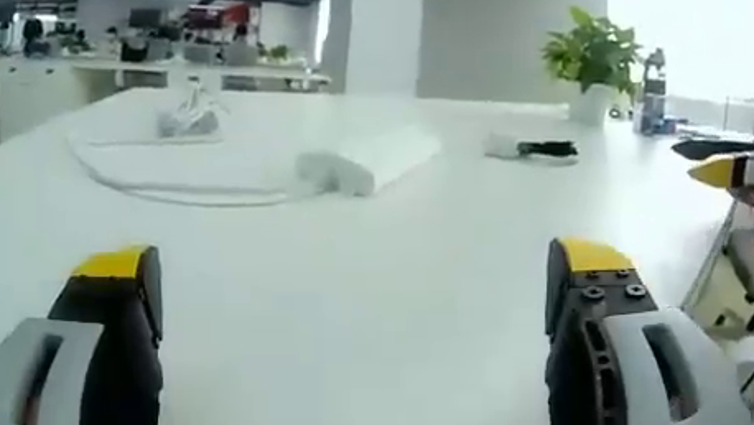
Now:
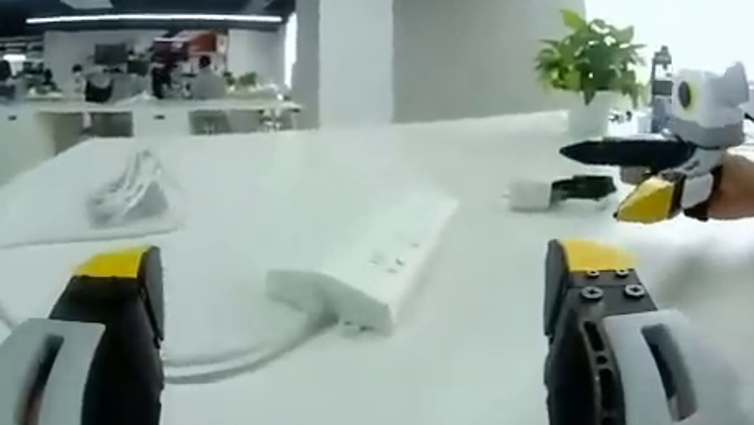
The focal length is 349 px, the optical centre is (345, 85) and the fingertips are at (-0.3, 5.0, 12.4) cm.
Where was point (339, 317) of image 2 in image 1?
[340, 185]
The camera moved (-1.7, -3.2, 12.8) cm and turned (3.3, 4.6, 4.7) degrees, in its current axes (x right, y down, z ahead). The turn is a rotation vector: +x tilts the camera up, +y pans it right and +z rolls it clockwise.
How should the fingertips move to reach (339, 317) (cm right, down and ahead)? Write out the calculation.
Match in image 1: (340, 185)
Lens distortion: too large to triangulate
Depth by eye ≈ 19.0 cm
Right of the camera ≈ -0.3 cm
Down from the camera ≈ 15.0 cm
Offset = (right, down, depth) - fingertips = (-0.3, 15.0, 19.0) - (-0.3, 5.0, 12.4) = (0.0, 10.0, 6.6) cm
Between the fingers? no
